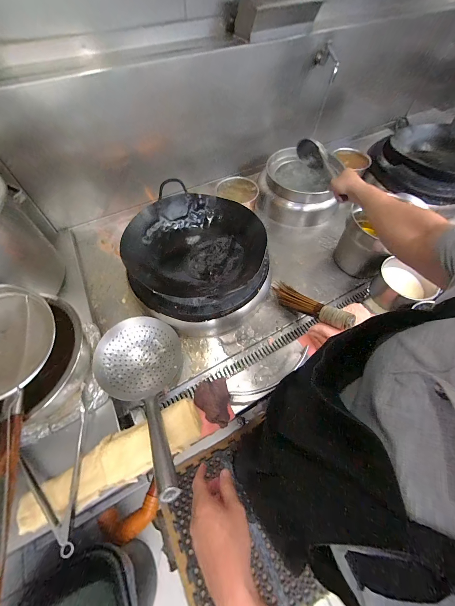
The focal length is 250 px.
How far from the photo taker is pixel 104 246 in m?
0.94

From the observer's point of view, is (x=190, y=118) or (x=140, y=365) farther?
(x=190, y=118)

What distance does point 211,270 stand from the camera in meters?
0.78

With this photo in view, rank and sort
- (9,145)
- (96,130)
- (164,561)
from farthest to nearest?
(164,561), (96,130), (9,145)

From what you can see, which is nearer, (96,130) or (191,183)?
(96,130)

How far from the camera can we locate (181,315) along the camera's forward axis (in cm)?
71.5

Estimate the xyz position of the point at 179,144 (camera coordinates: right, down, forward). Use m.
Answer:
(-0.198, -0.649, 0.967)

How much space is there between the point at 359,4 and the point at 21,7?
114.3 cm

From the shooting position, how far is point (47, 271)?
2.544 ft

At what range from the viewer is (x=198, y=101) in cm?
86.9

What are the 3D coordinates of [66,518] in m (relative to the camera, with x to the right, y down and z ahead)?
(-0.312, 0.413, 0.507)

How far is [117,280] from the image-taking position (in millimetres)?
879

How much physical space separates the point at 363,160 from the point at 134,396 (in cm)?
126.6

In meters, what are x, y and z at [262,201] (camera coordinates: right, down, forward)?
(0.143, -0.425, 1.002)

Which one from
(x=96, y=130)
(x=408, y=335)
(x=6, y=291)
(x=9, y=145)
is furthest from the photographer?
(x=96, y=130)

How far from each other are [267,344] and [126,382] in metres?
0.42

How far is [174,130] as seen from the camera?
91.8 cm

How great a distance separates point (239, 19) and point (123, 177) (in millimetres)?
640

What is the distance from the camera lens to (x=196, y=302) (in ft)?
2.33

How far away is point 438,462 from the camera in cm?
17.7

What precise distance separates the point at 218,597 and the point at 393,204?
0.67m

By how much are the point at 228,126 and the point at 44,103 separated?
66.7 cm
